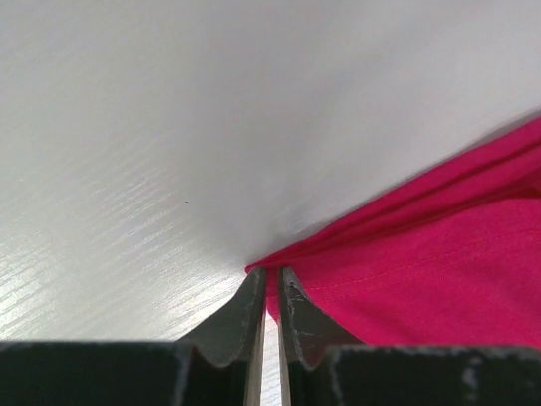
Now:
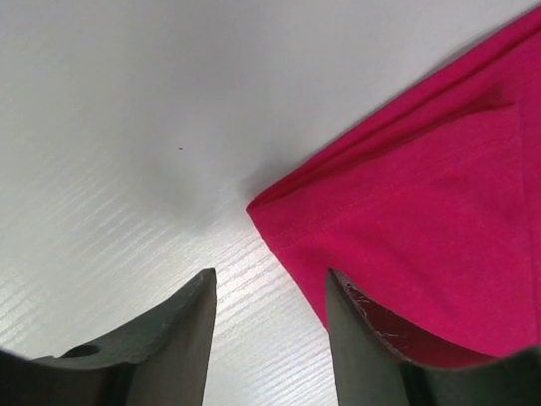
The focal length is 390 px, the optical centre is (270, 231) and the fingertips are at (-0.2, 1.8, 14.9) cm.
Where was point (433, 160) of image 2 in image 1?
[461, 243]
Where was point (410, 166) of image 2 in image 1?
[434, 247]
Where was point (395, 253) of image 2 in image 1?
[406, 334]
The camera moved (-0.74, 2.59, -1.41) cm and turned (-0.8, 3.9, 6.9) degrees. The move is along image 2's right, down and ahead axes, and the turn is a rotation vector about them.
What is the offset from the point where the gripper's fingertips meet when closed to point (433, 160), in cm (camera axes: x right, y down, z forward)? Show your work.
Match in image 1: (461, 243)
Lens distortion: small
Without the rotation = (461, 243) rotated by (0.8, -3.9, -6.9) degrees = (429, 217)
Parallax in y = 217 - 160 = 57 px
Pixels from centre = 217 - 231 = -14 px
Depth = (focal length · move down - pixels from centre · move ahead) / parallax = (390 · 2.59 - (-14) · (-1.41)) / 57 = (1010.1 - 19.74) / 57 = 990.36 / 57 = 17.4 cm
Right of the camera = (x - centre x) · depth / focal length = (433 - 270) · 17.4 / 390 = 7.3 cm
Down from the camera = (y - centre y) · depth / focal length = (160 - 231) · 17.4 / 390 = -3.2 cm
From the fingertips = (right, down, depth) - fingertips = (7.3, -3.2, 17.4) - (-0.2, 1.8, 14.9) = (7.5, -5.0, 2.5) cm
Between the fingers? no
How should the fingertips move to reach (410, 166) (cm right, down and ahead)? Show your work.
Match in image 1: (434, 247)
Lens distortion: small
Without the rotation = (434, 247) rotated by (0.8, -3.9, -6.9) degrees = (404, 223)
Parallax in y = 223 - 166 = 57 px
Pixels from centre = 223 - 231 = -8 px
Depth = (focal length · move down - pixels from centre · move ahead) / parallax = (390 · 2.59 - (-8) · (-1.41)) / 57 = (1010.1 - 11.28) / 57 = 998.82 / 57 = 17.5 cm
Right of the camera = (x - centre x) · depth / focal length = (410 - 270) · 17.5 / 390 = 6.3 cm
Down from the camera = (y - centre y) · depth / focal length = (166 - 231) · 17.5 / 390 = -2.9 cm
From the fingertips = (right, down, depth) - fingertips = (6.3, -2.9, 17.5) - (-0.2, 1.8, 14.9) = (6.5, -4.7, 2.6) cm
Between the fingers? no
